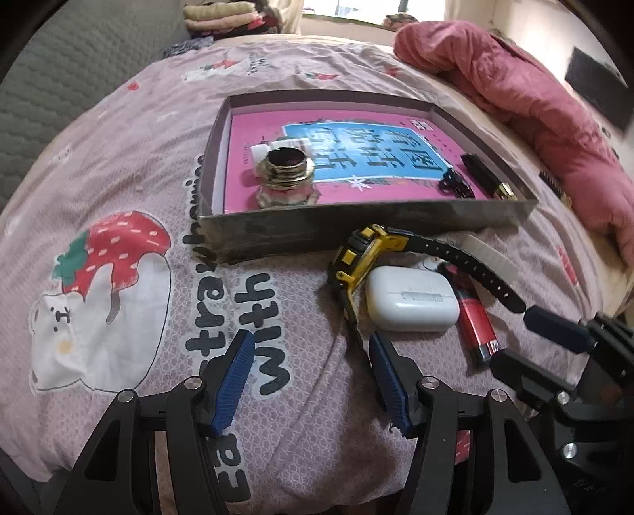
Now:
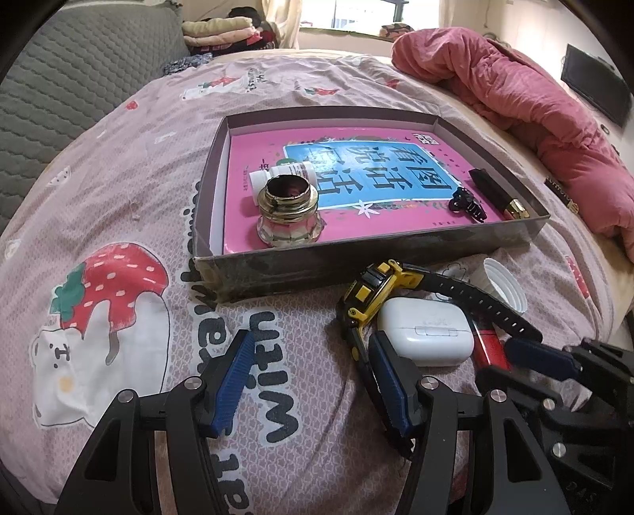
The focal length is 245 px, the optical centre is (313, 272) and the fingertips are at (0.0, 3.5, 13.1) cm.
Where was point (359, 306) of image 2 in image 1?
[346, 269]
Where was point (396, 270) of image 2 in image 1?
[380, 234]
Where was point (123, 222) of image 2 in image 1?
[126, 193]
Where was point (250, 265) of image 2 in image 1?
[249, 226]
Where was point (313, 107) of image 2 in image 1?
[312, 90]
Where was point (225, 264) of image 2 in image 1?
[227, 223]
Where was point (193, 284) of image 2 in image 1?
[194, 246]
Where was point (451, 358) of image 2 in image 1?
[437, 324]
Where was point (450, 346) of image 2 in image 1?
[436, 311]
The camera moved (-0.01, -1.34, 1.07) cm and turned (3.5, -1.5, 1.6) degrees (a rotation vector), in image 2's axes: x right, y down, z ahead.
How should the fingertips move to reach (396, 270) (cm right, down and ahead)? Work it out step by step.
Same point in image 1: (380, 234)
Lens distortion: too large to triangulate
Depth ≈ 12.7 cm
Right of the camera ≈ 4.5 cm
Down from the camera ≈ -0.1 cm
From the fingertips = (right, down, depth) − fingertips = (4.5, -0.1, 12.7) − (0.0, 3.5, 13.1) = (4.5, -3.6, -0.4) cm
Between the fingers? no
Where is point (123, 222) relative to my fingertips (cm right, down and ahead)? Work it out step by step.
Same point in image 1: (126, 193)
Lens distortion: too large to triangulate
Depth ≈ 17.1 cm
Right of the camera ≈ -17.4 cm
Down from the camera ≈ -4.6 cm
From the fingertips = (right, down, depth) − fingertips = (-17.4, -4.6, 17.1) − (0.0, 3.5, 13.1) = (-17.4, -8.1, 4.0) cm
Between the fingers? no
